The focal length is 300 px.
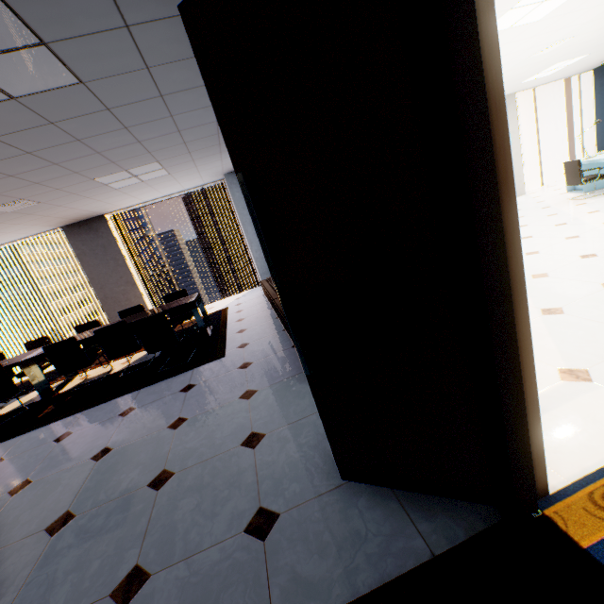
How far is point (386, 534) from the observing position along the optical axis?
4.85 feet

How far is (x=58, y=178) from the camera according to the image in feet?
13.5

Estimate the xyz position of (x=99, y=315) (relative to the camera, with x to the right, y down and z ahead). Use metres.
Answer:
(-51.07, 3.45, 76.19)

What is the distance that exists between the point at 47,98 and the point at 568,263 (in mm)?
5642

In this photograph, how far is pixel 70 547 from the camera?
6.55 feet

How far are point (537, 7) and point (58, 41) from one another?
5062 millimetres

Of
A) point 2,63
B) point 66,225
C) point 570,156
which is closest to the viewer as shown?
point 2,63

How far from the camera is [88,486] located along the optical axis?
8.34 feet

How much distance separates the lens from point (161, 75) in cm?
258

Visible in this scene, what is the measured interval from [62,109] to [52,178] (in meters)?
1.94

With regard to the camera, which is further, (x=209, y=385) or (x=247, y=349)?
(x=247, y=349)

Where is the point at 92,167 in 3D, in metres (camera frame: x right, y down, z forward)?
(-2.85, -1.83, 4.11)

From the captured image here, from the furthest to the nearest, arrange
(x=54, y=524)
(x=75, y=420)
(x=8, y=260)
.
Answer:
(x=8, y=260) → (x=75, y=420) → (x=54, y=524)

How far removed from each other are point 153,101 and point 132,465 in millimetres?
3390

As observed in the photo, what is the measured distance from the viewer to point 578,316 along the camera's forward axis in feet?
8.79

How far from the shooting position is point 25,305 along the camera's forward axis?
5825cm

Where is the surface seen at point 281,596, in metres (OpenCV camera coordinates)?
(-0.09, 1.34, 1.37)

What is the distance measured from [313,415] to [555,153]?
93193 millimetres

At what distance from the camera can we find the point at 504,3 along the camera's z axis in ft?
10.7

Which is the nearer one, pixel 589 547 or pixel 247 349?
pixel 589 547

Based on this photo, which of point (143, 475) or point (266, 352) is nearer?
point (143, 475)

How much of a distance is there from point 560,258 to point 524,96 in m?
95.2

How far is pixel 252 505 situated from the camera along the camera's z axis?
1.87 m
